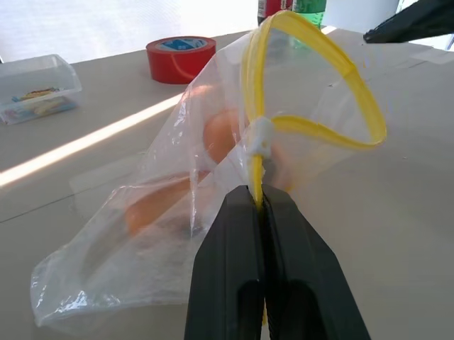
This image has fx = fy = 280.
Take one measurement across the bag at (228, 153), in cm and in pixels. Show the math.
Actual span ≈ 21.6 cm
Edges: (34, 312), (348, 57)
Span in the image = √((348 − 34)² + (312 − 57)²) = 405 px
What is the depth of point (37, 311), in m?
0.153
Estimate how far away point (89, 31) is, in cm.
72.7
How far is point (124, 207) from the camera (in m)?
0.211
